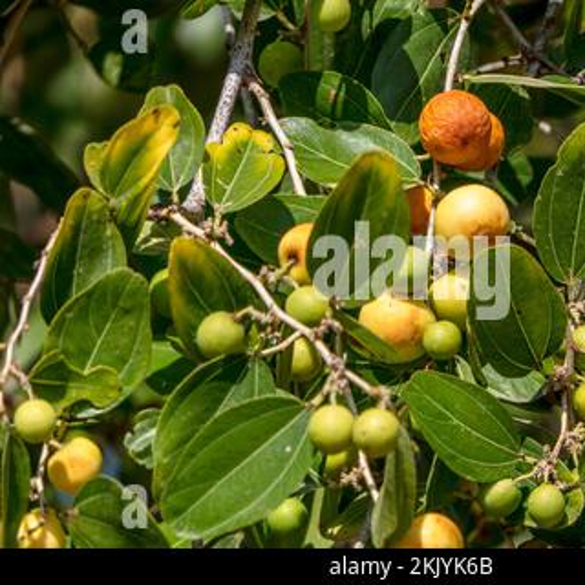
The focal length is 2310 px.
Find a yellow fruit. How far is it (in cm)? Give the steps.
Location: (397, 326)
Edge pixels: (370, 302), (425, 351)
Size in pixels = √((425 - 370)² + (351 - 302)²) = 74 px
Physical size ≈ 1.4 cm
Distance from the camera = focal length · physical size / size in pixels = 2310 · 1.4 / 74 = 43.7 cm
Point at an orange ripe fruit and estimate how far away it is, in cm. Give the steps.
Location: (456, 128)
Edge pixels: (443, 92), (472, 169)
Size in pixels = √((472 - 443)² + (169 - 92)²) = 82 px
Physical size ≈ 1.7 cm
Distance from the camera = focal length · physical size / size in pixels = 2310 · 1.7 / 82 = 47.9 cm
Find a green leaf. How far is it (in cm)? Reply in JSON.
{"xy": [547, 85], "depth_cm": 47.9}
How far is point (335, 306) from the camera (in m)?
0.433
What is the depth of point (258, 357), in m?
0.439
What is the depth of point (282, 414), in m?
0.432
